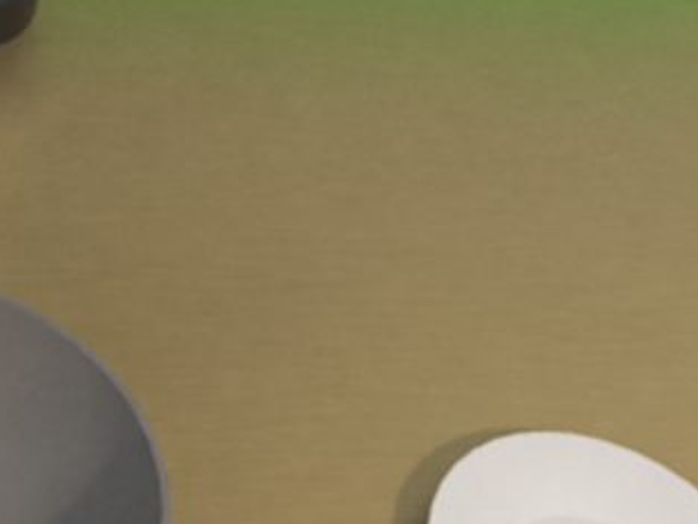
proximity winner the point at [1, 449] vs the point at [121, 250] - the point at [1, 449]
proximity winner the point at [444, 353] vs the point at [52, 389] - the point at [52, 389]
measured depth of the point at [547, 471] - 27.9 inches
